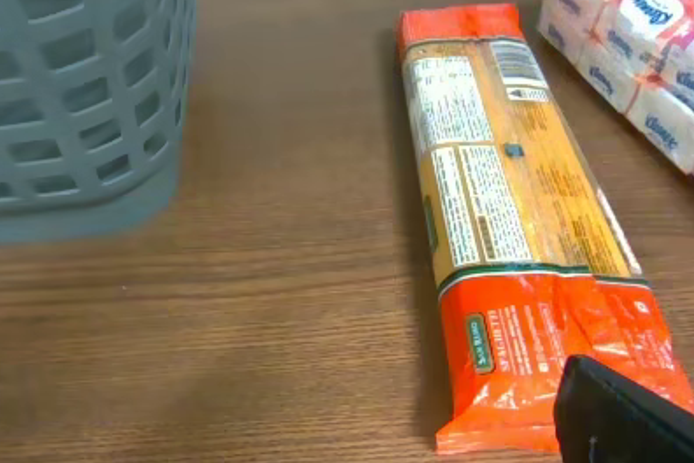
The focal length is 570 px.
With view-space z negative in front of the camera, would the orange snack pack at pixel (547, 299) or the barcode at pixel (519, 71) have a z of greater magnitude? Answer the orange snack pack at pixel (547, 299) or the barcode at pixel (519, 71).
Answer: the barcode
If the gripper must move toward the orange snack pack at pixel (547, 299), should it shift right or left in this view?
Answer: right
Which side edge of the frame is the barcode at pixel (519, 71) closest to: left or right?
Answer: right
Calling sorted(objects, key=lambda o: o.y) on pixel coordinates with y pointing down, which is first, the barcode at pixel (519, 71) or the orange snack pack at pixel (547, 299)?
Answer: the barcode
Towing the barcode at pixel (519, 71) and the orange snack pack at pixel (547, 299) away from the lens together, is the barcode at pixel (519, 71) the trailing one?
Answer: no
